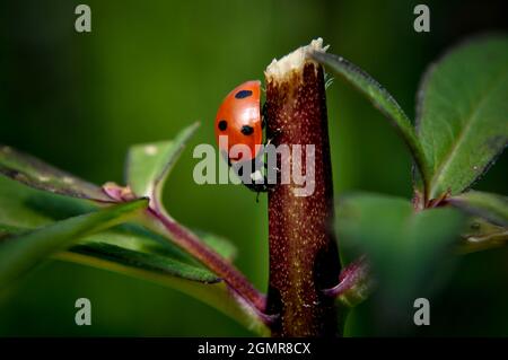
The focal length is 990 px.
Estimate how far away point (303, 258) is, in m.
0.063
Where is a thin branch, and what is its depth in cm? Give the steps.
Location: (207, 257)
Edge pixels: (148, 210), (269, 317)
Size in the image = sqrt((269 - 148)**2 + (317 - 210)**2) = 162 px
True size ~ 1.1 cm
Depth = focal length * true size / size in the image = 990 * 1.1 / 162 = 6.7 cm
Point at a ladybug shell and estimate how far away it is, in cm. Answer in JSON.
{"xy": [241, 119], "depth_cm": 7.9}
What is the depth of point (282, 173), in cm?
6.3
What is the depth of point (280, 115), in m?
0.063
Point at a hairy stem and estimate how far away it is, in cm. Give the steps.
Location: (295, 212)
Edge pixels: (297, 50), (304, 334)
Size in the image = sqrt((304 - 297)**2 + (334 - 50)**2) = 284 px
True size ~ 1.8 cm
Depth = focal length * true size / size in the image = 990 * 1.8 / 284 = 6.3 cm
